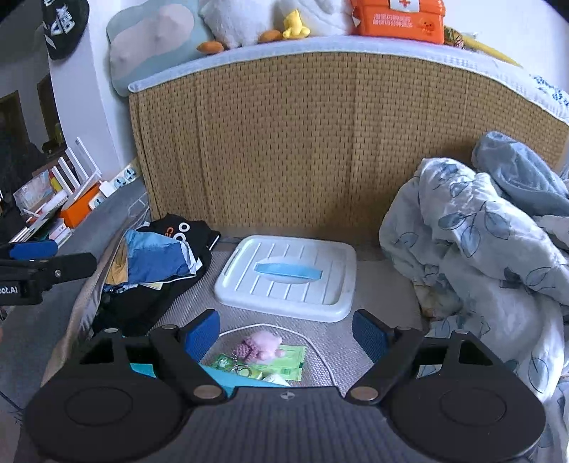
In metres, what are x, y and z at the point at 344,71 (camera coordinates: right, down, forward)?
(0.113, -0.350, 0.412)

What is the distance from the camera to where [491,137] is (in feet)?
1.095

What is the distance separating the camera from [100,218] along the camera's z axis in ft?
1.644

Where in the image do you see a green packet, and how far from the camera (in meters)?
(293, 358), 0.386 meters

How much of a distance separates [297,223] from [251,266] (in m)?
0.153

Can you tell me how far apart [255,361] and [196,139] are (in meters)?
0.483

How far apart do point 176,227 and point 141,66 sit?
1.440ft

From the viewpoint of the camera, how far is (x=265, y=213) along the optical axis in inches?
24.30

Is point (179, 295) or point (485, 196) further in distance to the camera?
point (179, 295)

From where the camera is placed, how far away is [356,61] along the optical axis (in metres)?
0.395

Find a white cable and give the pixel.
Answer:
(312, 345)

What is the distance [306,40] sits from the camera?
0.402m

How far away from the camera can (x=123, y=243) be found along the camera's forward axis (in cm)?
50.3

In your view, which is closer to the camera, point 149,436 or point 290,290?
point 149,436

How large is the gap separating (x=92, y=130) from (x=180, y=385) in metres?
0.856

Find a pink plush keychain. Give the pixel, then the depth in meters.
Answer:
[265,345], 0.366 meters

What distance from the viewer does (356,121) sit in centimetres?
46.7

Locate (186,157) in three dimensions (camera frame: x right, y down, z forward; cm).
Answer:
(-23.4, -22.9, 57.6)

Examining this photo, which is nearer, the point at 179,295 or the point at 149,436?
the point at 149,436

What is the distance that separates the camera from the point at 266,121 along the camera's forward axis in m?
0.503

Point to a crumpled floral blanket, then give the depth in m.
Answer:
(479,249), 0.255 m
